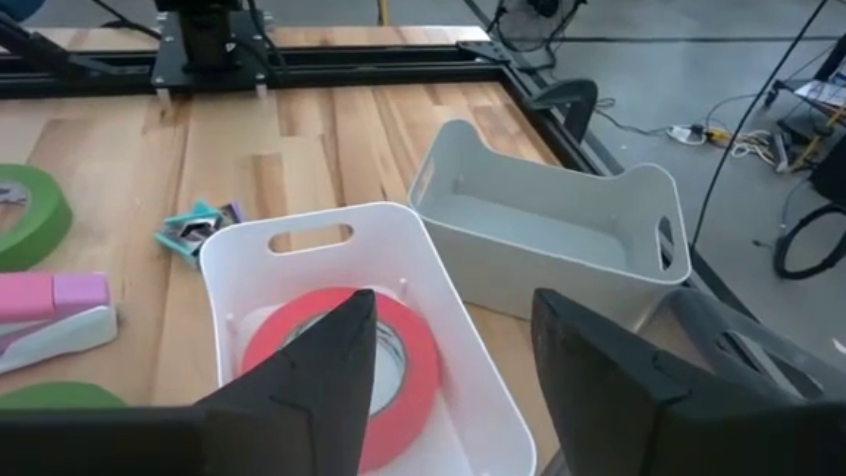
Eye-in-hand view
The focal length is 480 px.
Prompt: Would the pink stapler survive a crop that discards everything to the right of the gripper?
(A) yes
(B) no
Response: (A) yes

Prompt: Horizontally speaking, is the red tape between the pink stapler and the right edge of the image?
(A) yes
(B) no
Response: (A) yes

